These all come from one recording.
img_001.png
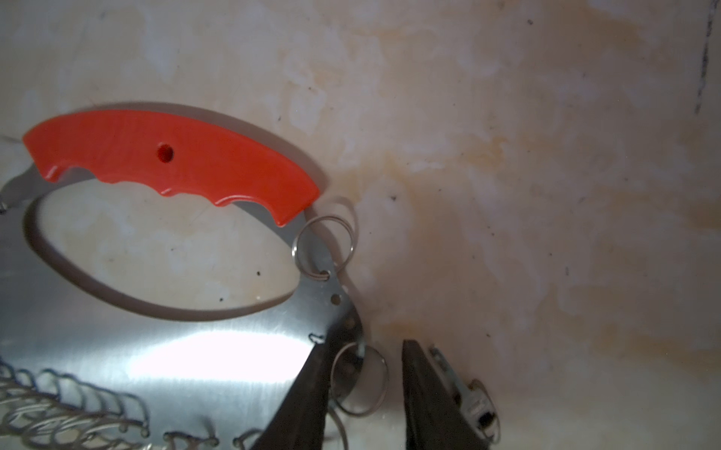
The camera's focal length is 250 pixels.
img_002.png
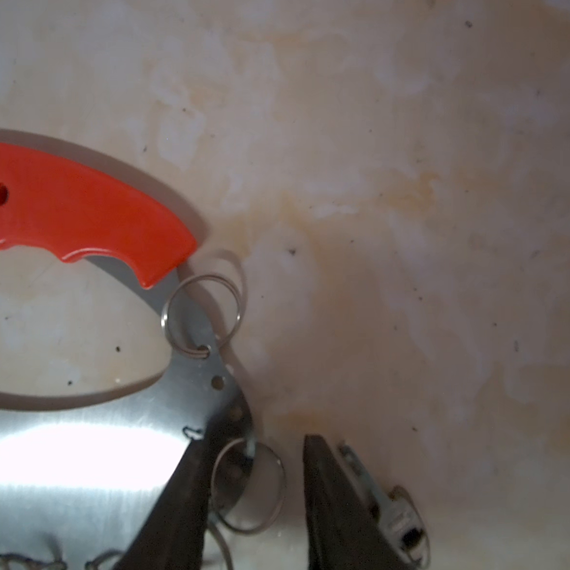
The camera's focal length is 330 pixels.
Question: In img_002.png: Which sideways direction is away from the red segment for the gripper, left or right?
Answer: right

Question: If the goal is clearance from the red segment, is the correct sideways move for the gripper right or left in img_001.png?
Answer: right

